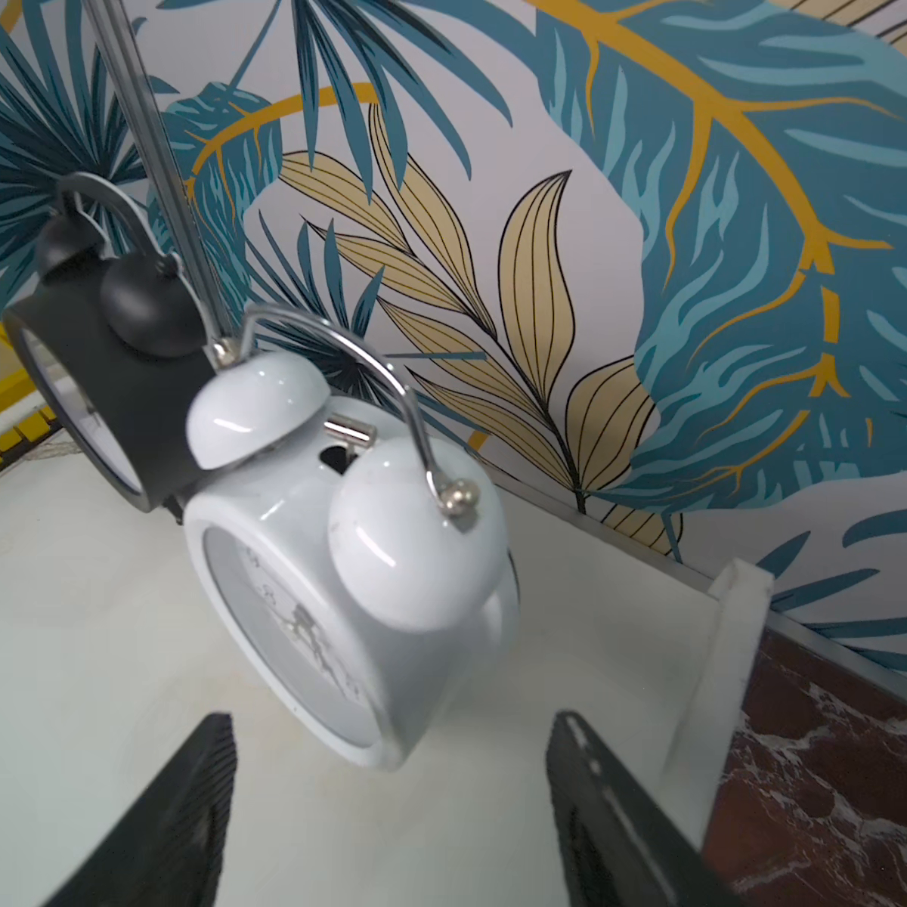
[request] From the tips of the fingers, how far forward along the approach axis is the round clock at (347, 524)?
[reply] 1.7 centimeters
[request] The round clock at (347, 524) sideways from the fingers: how far?
[reply] left by 0.8 centimeters
[request] Determine, in the wrist camera frame, whether the TCP must shift up or down to point straight at the round clock at (347, 524).
[reply] up
